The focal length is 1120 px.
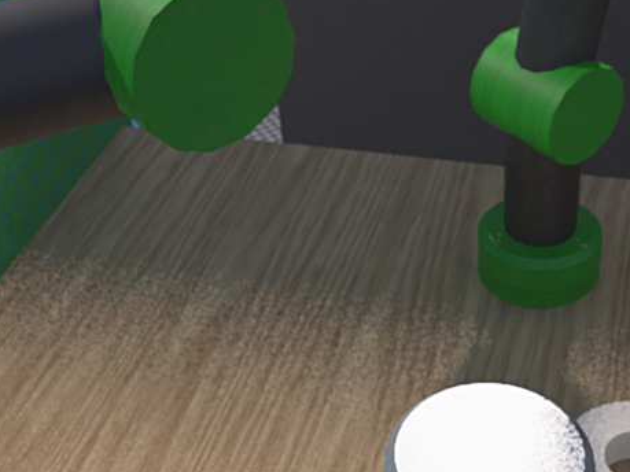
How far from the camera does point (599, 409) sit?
52.3 cm

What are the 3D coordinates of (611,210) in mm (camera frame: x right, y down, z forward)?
(179, -15, 672)

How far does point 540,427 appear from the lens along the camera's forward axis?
0.40 m

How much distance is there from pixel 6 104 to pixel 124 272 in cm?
36.9

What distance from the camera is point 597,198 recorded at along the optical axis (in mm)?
683

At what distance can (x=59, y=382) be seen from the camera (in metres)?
0.60

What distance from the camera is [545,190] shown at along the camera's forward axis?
57.2 centimetres

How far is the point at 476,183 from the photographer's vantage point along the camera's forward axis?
0.71 m

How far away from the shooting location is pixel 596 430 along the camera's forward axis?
0.51 metres

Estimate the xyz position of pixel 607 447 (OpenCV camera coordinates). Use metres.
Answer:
(0.134, 0.097, 0.509)

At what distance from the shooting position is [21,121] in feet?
1.01

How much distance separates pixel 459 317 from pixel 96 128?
0.973ft

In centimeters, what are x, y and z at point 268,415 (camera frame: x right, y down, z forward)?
(-2.4, 9.0, 56.5)

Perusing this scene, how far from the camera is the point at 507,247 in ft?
1.96

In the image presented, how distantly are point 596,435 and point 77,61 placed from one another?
12.42 inches
